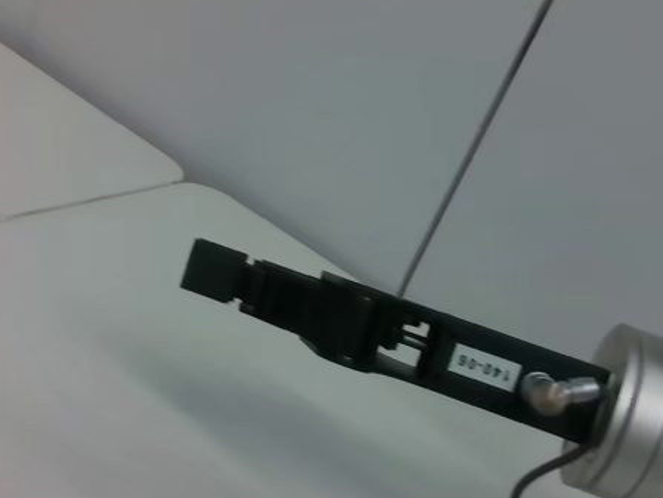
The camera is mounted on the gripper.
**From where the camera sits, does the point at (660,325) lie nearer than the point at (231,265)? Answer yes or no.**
No

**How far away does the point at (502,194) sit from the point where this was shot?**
About 0.592 meters

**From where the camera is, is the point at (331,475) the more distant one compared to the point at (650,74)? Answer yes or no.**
No

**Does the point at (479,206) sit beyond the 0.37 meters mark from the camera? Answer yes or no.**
Yes

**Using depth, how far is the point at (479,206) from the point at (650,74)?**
About 0.128 meters

